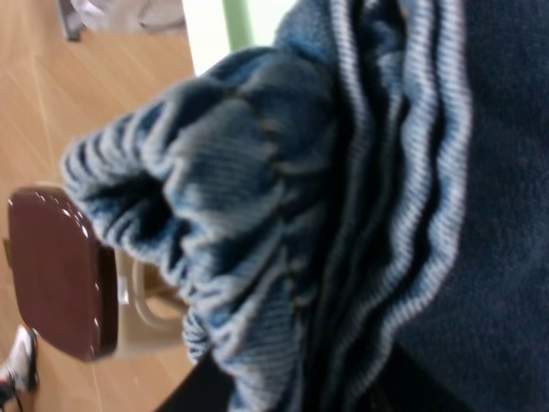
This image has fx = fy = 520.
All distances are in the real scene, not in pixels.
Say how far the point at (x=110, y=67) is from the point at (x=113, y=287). ~33.0 inches.
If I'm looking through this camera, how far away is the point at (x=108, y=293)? ~39.3 inches.
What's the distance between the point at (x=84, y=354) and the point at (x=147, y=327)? ~6.4 inches.
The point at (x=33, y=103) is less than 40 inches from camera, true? Nope.
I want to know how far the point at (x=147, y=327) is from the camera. ~45.3 inches.
